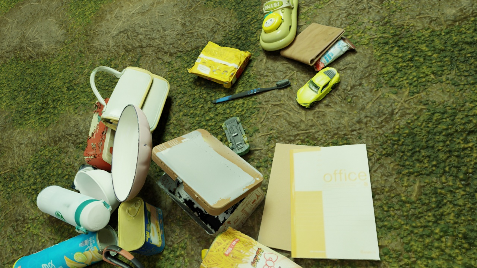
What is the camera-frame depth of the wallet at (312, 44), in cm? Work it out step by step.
Opposite edges: (280, 54), (344, 30)
Actual span parallel to the image plane ≈ 15.2 cm
Span in pixels = √((344 − 280)² + (54 − 30)²) = 68 px
Focal length ≈ 340 px
Distance = focal length × actual span / span in pixels = 340 × 15.2 / 68 = 76.0 cm
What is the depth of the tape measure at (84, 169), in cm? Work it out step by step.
Opposite edges: (91, 165), (71, 188)
Actual span parallel to the image plane ≈ 7.2 cm
Span in pixels = √((91 − 71)² + (188 − 165)²) = 30 px
Distance = focal length × actual span / span in pixels = 340 × 7.2 / 30 = 81.6 cm
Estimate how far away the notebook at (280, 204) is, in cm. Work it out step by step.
Opposite edges: (298, 144), (277, 249)
Actual span parallel to the image plane ≈ 20.1 cm
Span in pixels = √((298 − 277)² + (249 − 144)²) = 107 px
Distance = focal length × actual span / span in pixels = 340 × 20.1 / 107 = 63.9 cm
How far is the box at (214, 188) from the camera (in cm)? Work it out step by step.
Opposite edges: (157, 145), (241, 226)
Actual span parallel to the image plane ≈ 21.8 cm
Span in pixels = √((241 − 157)² + (226 − 145)²) = 117 px
Distance = focal length × actual span / span in pixels = 340 × 21.8 / 117 = 63.4 cm
